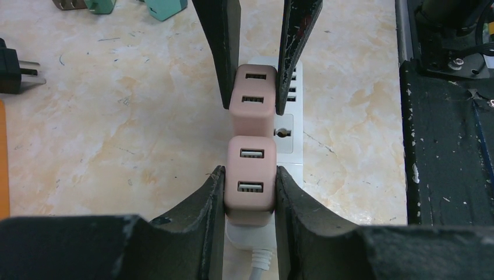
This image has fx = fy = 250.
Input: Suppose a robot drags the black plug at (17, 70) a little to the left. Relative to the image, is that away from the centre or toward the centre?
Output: away from the centre
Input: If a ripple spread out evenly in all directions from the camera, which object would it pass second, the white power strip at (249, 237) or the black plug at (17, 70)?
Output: the black plug
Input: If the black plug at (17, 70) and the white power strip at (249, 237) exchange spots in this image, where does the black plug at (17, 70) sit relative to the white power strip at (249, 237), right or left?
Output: right
